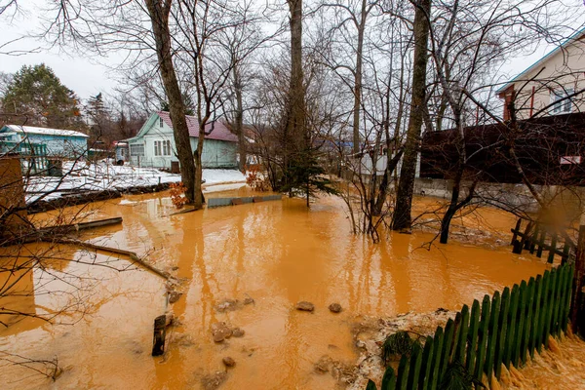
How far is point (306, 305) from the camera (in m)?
3.453
